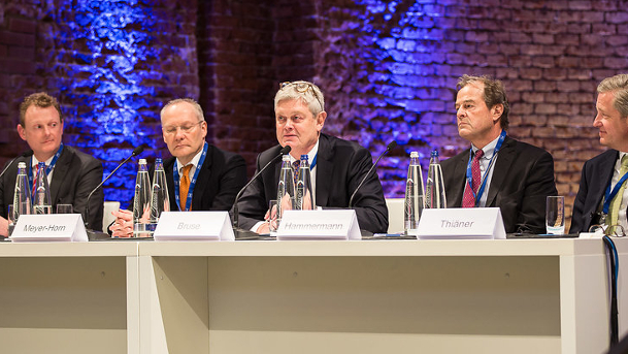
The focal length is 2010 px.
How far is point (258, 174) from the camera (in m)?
6.30
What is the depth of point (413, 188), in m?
5.60
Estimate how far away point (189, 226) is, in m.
5.21
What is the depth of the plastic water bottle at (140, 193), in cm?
597.7
